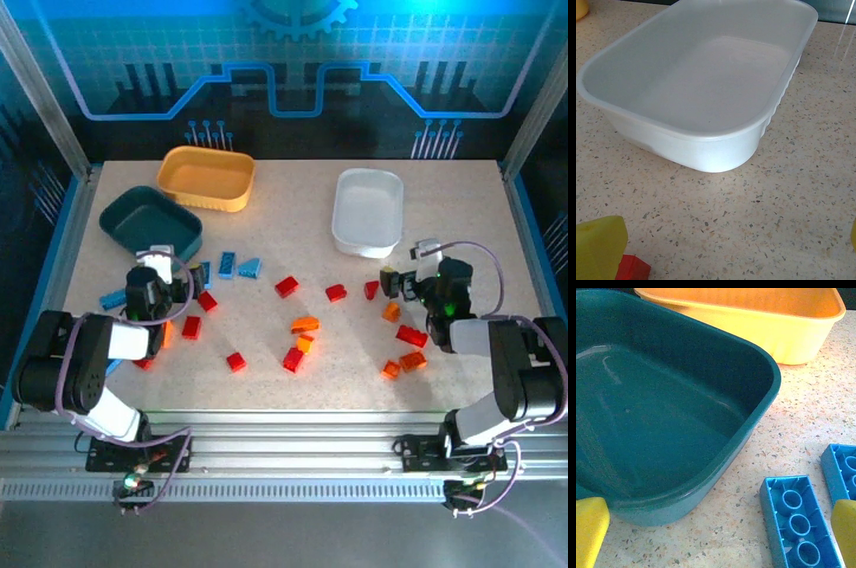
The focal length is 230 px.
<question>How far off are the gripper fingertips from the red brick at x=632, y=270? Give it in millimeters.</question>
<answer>78 mm</answer>
